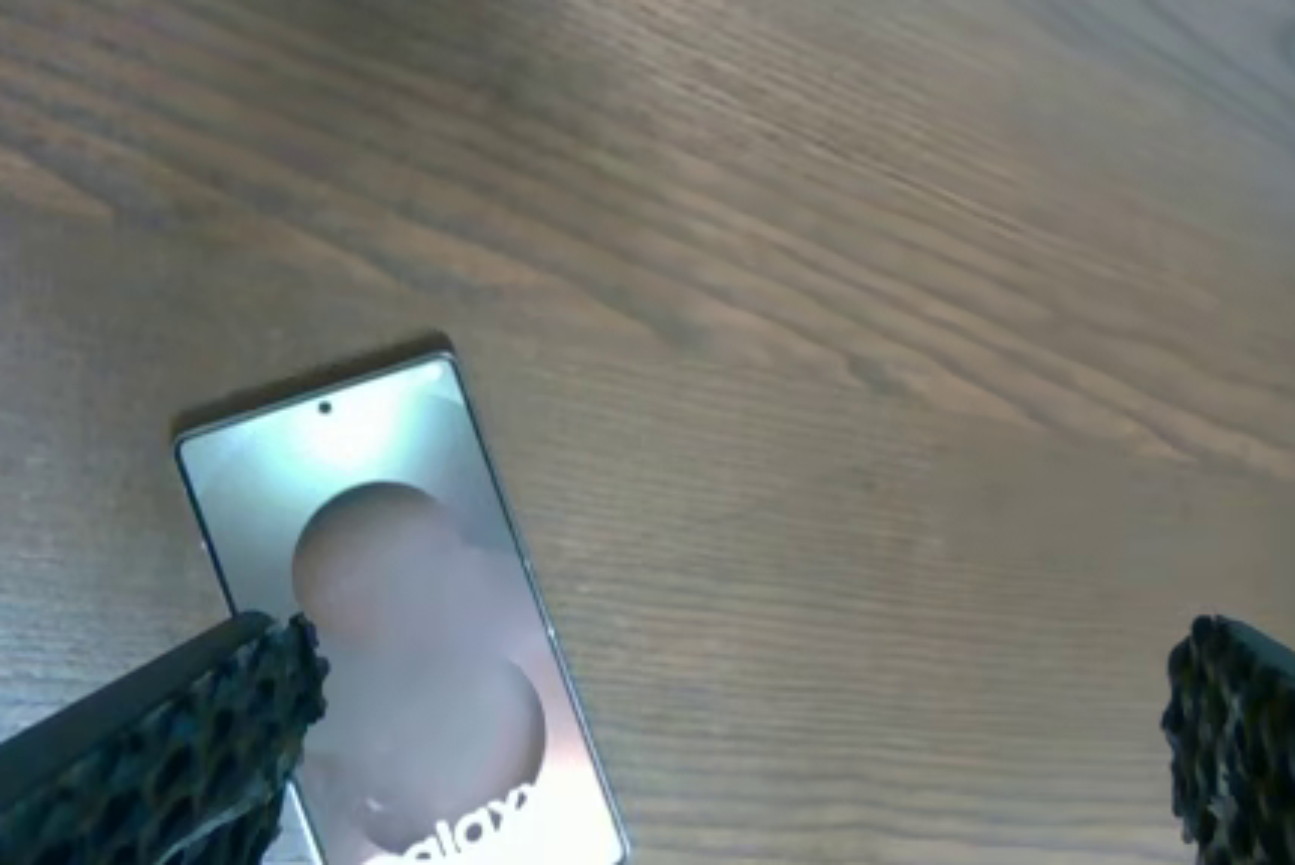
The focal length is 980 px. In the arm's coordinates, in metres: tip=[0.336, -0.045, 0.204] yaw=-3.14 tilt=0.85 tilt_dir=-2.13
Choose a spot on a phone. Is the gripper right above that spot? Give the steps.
Phone: pixel (353, 510)
Going straight down, the gripper lands at: (350, 591)
Gap right in the image ≈ -0.002 m
Gap up in the image ≈ 0.022 m
Image right, in the arm's axes = (cos(yaw), sin(yaw)) = (cos(-3.14), sin(-3.14)) = (-1.000, -0.002)
Image up, in the arm's axes = (-sin(yaw), cos(yaw)) = (0.002, -1.000)
Move = gap right × image right + gap up × image up = -0.002 × (-1.000, -0.002) + 0.022 × (0.002, -1.000) = (0.002, -0.022) m
Goal = tip + move = (0.336, -0.045) + (0.002, -0.022) = (0.338, -0.067) m
Distance to move = √(0.002² + (-0.022)²) = 0.022 m
Lined up (within 0.02 m)? 0.022 ≥ 0.02, so no
